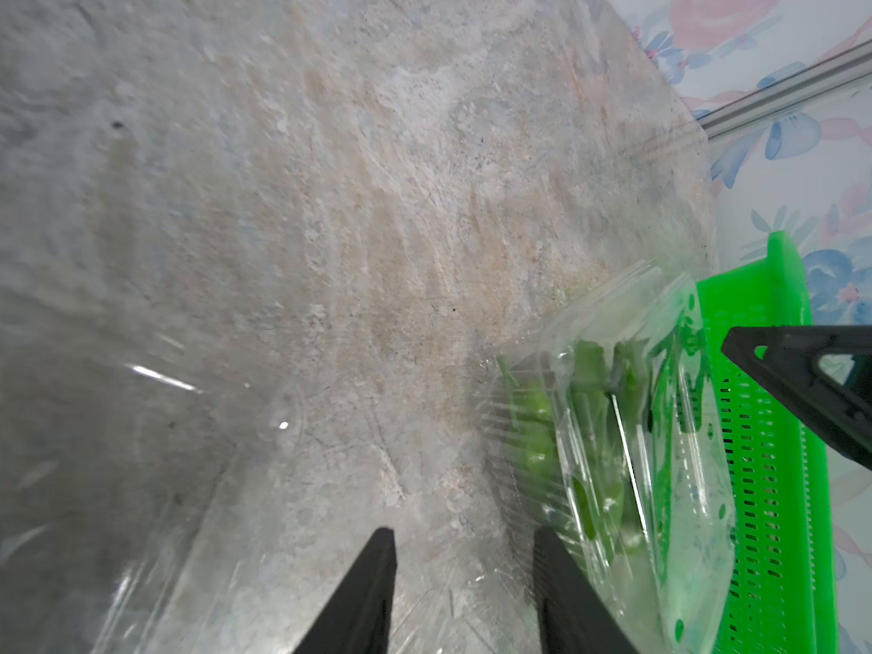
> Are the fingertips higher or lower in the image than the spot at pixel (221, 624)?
higher
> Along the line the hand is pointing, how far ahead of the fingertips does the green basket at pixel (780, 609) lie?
0.074m
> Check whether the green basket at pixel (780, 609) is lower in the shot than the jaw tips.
yes
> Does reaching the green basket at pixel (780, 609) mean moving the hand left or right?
right
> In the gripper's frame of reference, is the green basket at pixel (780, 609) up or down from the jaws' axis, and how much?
down: 0.171m
